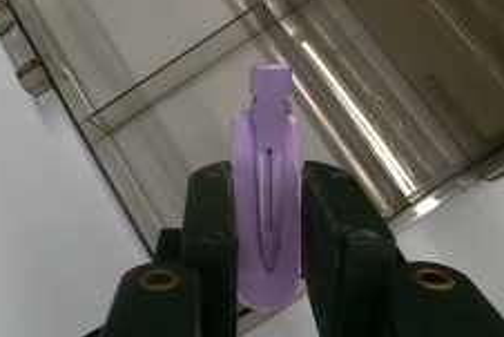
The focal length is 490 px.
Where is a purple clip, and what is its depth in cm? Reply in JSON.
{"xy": [264, 123], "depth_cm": 9.2}
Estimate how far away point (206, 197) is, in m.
0.09
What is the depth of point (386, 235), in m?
0.07
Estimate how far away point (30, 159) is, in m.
0.17
